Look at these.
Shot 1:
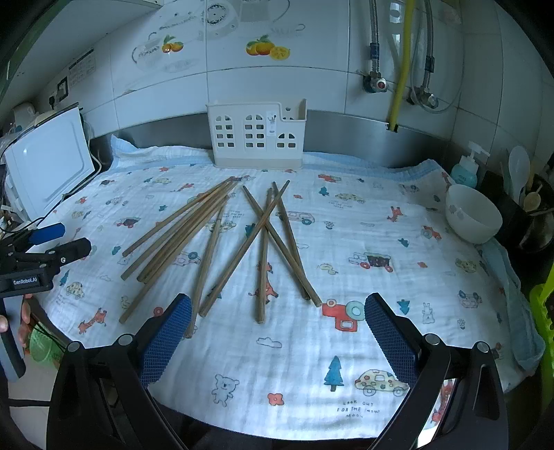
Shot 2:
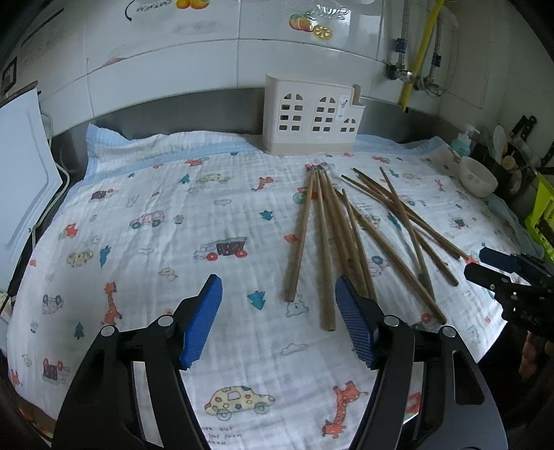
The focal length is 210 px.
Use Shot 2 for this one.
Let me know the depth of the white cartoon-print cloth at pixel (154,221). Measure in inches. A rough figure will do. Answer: I'd estimate 9 in.
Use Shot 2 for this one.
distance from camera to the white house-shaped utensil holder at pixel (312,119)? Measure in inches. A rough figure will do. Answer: It's roughly 13 in from the lens.
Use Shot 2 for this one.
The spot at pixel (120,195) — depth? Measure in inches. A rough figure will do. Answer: Roughly 11 in.
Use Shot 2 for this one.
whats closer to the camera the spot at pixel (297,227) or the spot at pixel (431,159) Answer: I'd say the spot at pixel (297,227).
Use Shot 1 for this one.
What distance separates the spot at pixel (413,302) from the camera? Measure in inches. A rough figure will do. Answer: It's 8 in away.
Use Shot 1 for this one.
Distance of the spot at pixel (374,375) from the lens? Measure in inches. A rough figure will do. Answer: That's 6 in.
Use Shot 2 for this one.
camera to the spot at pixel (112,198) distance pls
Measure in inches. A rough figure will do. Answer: It's about 10 in away.
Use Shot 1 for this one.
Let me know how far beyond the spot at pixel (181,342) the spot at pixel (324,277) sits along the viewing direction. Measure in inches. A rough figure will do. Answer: About 2 in further away.
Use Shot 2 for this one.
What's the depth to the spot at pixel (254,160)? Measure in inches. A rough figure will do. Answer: About 14 in.
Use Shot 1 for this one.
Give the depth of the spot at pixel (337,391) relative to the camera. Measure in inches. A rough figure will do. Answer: Roughly 5 in.
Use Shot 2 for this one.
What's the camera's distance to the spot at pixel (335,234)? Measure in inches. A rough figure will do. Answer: About 9 in from the camera.
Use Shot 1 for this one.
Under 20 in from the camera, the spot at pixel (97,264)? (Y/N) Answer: Y
